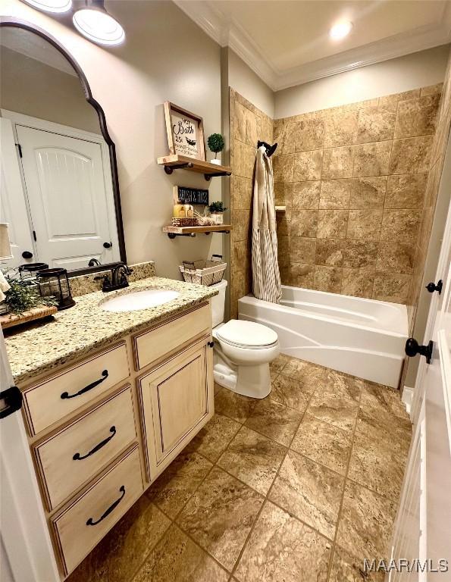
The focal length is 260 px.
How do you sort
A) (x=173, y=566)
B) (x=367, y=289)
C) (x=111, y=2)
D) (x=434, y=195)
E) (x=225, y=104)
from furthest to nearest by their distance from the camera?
(x=367, y=289)
(x=225, y=104)
(x=434, y=195)
(x=111, y=2)
(x=173, y=566)

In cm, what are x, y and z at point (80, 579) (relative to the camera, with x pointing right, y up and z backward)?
(-54, -108, -97)

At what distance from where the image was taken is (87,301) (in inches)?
48.5

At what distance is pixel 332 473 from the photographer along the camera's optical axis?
1.35m

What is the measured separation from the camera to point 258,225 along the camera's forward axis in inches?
99.7

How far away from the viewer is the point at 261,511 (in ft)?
3.88

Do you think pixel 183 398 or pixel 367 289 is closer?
pixel 183 398

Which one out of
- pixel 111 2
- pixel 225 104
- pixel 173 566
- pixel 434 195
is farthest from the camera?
pixel 225 104

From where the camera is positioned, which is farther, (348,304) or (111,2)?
(348,304)

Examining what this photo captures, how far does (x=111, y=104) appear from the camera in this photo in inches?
52.2

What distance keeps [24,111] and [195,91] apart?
1200 mm

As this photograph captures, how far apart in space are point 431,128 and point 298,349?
2.17 metres

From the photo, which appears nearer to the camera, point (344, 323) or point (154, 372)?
point (154, 372)

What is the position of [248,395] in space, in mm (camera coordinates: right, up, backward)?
(170, -778, -1929)

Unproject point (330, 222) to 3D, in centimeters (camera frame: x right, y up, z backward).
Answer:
(109, 71, -267)

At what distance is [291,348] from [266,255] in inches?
36.9

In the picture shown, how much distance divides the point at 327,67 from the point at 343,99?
323 millimetres

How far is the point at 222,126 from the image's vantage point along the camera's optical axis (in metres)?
2.10

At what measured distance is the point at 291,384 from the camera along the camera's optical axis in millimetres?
2057

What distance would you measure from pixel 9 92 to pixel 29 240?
21.6 inches

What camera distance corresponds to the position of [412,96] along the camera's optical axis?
2166 mm

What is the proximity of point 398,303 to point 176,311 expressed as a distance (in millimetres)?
2347

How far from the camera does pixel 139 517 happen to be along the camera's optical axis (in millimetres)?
1174
